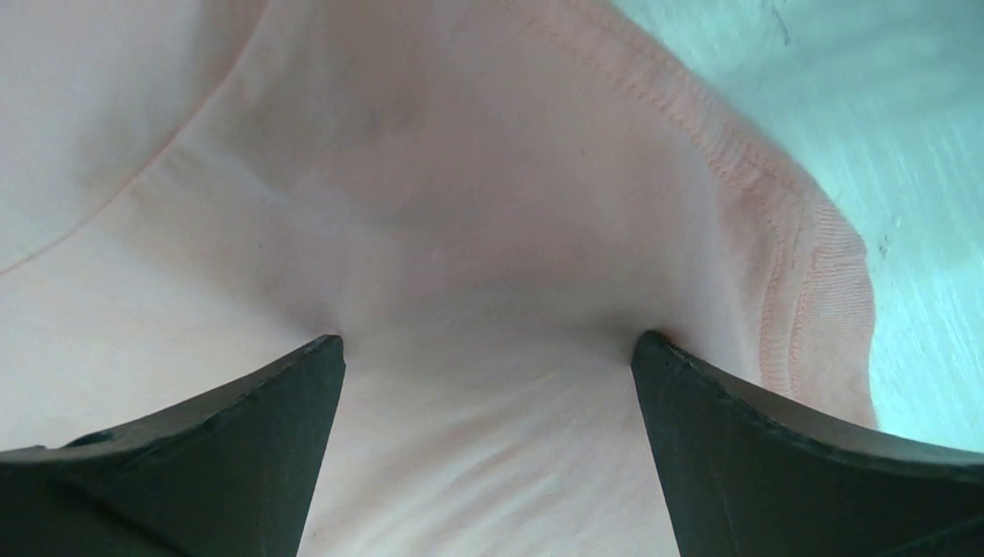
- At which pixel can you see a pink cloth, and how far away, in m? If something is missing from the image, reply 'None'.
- 441,232, 0.137 meters
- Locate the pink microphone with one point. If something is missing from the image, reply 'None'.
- None
